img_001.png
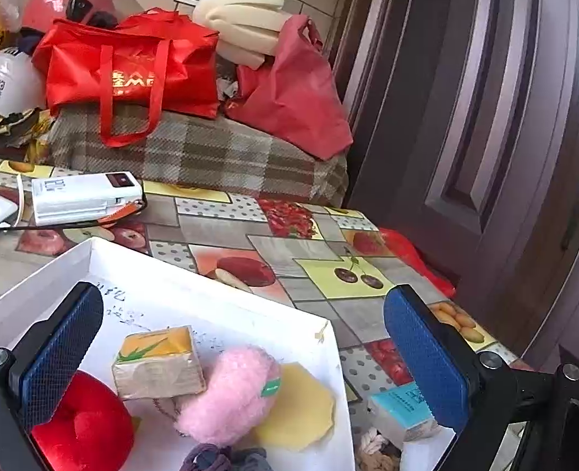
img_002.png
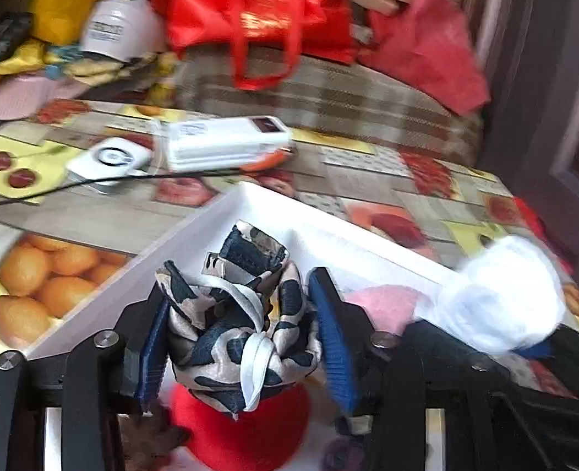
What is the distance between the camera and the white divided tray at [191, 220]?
Roughly 23.1 cm.
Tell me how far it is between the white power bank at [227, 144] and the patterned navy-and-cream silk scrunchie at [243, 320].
Close to 30.9 cm.
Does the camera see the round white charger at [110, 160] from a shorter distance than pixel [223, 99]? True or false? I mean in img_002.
true
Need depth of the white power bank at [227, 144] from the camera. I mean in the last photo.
36.9 cm.
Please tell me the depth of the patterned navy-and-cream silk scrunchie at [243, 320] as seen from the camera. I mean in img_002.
About 9.4 cm from the camera.
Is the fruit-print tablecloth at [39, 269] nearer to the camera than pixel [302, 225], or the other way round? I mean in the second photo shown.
The fruit-print tablecloth at [39, 269], it seems.
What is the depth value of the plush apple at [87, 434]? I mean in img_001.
It's 12.0 cm away.
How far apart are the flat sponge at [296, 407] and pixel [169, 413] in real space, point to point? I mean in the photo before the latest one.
They're about 8.5 cm apart.
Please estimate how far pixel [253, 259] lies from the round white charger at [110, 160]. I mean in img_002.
I'd say 27.6 cm.
